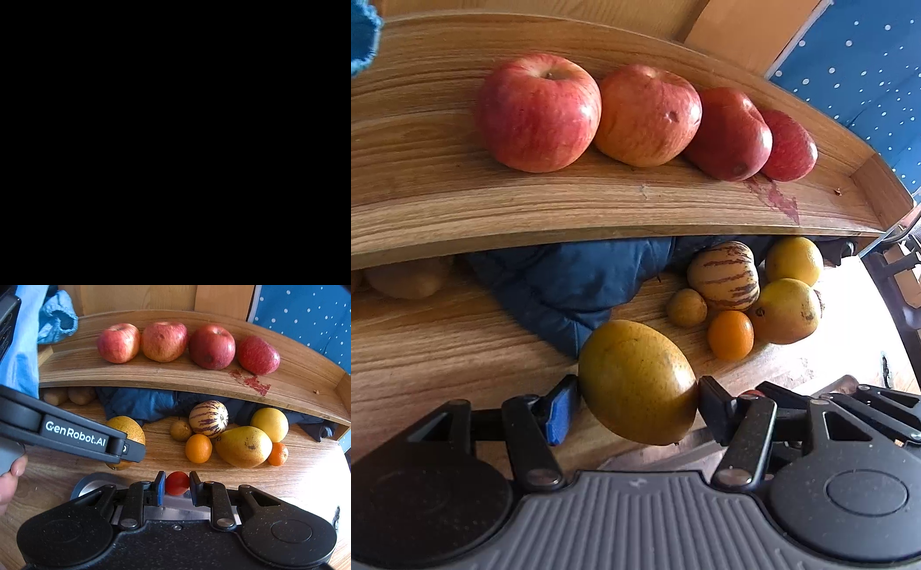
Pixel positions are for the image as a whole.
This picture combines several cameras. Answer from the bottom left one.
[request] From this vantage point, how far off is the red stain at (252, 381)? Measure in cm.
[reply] 21.4
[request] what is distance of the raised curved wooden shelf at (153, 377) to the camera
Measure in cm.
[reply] 19.9
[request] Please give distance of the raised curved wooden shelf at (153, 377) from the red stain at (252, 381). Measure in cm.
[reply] 14.1
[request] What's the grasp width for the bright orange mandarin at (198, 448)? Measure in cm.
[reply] 3.2
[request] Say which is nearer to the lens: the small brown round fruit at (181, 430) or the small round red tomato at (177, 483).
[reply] small round red tomato
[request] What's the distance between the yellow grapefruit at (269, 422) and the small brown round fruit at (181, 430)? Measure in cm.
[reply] 12.5
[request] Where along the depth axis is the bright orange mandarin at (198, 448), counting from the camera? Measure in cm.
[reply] 19.1
